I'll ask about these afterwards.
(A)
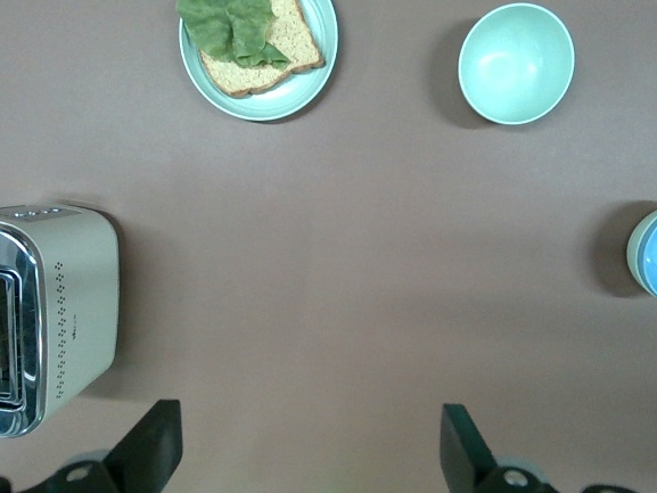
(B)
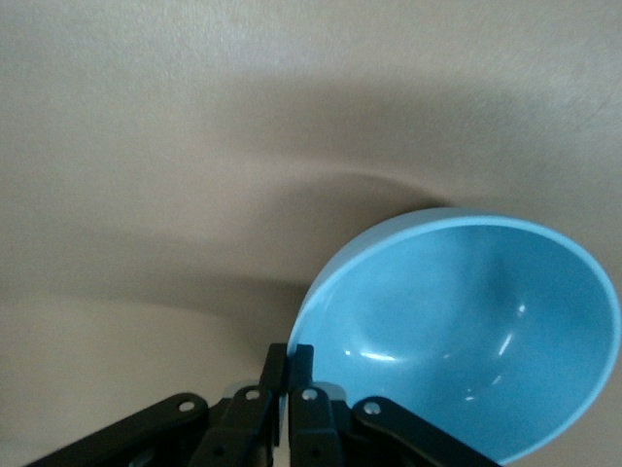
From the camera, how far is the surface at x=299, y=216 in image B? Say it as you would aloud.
Seven inches.
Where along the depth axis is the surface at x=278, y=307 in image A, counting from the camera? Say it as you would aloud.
Twenty-five inches.
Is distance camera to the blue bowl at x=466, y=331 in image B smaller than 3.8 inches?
No.
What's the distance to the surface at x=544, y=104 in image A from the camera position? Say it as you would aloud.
Twenty-one inches.
